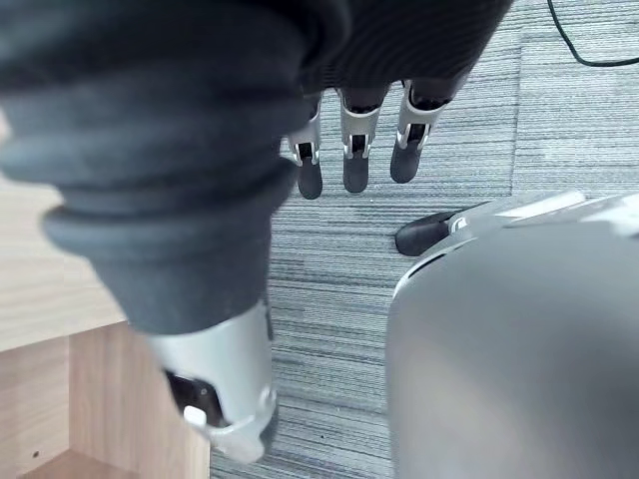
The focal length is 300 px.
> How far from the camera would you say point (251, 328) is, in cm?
Point (251, 328) appears at a camera distance of 6.2 centimetres.
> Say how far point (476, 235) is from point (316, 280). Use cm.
Taking depth into account, point (476, 235) and point (316, 280) are 46.9 centimetres apart.
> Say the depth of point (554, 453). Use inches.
In camera coordinates, point (554, 453) has a depth of 2.9 inches.
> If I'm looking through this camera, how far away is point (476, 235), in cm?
Measured from the camera, point (476, 235) is 17.4 centimetres away.
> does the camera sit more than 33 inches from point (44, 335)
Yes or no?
no
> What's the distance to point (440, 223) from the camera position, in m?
Seen from the camera, point (440, 223) lies at a depth of 0.531 metres.
